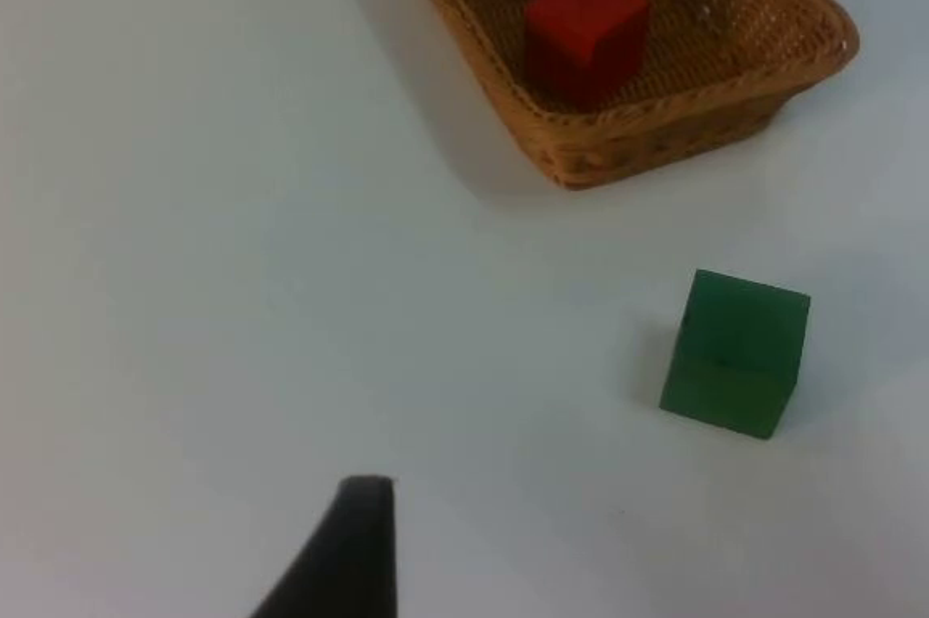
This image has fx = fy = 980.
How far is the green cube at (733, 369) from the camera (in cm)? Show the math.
True size ≈ 6.5 cm
Opposite edges: (719, 425), (756, 284)
Apparent size = √((756 − 719)² + (425 − 284)²) = 146 px
Distance = focal length × true size ÷ apparent size = 980 × 6.5 ÷ 146 = 43.6 cm
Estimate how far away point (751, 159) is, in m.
0.556
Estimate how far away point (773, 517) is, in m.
0.421
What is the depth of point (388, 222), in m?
0.536
